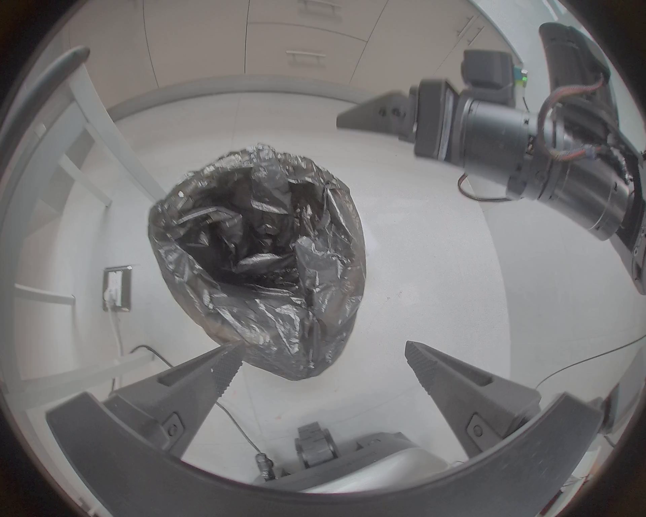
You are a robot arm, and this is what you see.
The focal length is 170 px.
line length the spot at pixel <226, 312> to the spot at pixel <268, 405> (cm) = 35.1
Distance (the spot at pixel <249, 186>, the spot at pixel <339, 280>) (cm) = 16.5
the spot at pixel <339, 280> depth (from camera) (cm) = 17.7
